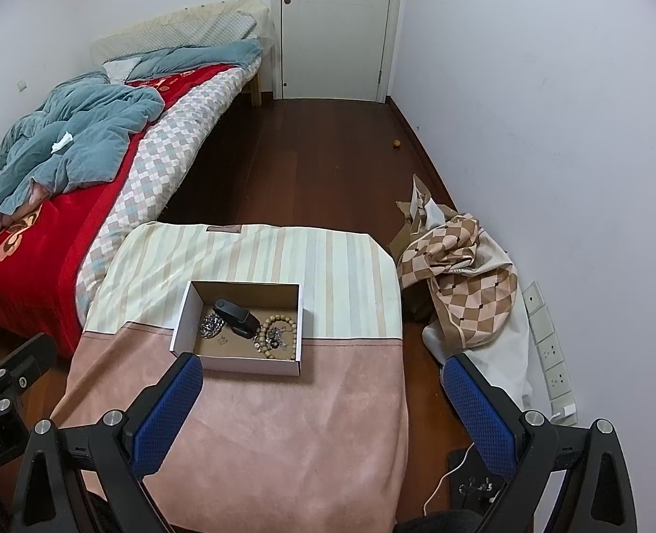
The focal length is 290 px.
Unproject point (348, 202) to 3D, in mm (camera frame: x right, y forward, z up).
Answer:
(94, 1336, 297)

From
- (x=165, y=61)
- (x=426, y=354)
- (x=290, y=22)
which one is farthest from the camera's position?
(x=290, y=22)

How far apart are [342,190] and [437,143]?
59.1cm

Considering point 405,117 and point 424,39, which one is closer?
point 424,39

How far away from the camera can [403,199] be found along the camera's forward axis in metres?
1.38

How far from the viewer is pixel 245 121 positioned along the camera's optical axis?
6.036ft

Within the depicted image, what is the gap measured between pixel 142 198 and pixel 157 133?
322 mm

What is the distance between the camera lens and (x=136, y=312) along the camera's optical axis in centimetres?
43.7

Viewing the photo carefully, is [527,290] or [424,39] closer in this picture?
[527,290]

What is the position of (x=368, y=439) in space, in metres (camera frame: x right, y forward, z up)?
(0.058, 0.356, -0.244)

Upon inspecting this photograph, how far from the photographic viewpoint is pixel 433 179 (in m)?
1.45

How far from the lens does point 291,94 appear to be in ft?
6.90

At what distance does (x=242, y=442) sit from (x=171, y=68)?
200.5cm

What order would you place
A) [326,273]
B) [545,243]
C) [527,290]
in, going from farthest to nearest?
[527,290] > [545,243] > [326,273]

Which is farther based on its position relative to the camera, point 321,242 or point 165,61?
point 165,61

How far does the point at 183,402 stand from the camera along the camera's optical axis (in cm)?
8.9

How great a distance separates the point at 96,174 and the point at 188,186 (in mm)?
796

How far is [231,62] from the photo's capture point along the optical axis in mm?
1334

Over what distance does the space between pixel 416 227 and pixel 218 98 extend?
3.310 feet

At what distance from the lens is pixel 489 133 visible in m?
0.90

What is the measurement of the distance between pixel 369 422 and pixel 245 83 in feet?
5.57

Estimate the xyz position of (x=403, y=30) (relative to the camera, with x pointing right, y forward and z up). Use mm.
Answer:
(552, 1528, 1701)

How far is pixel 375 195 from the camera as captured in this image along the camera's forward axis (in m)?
1.38
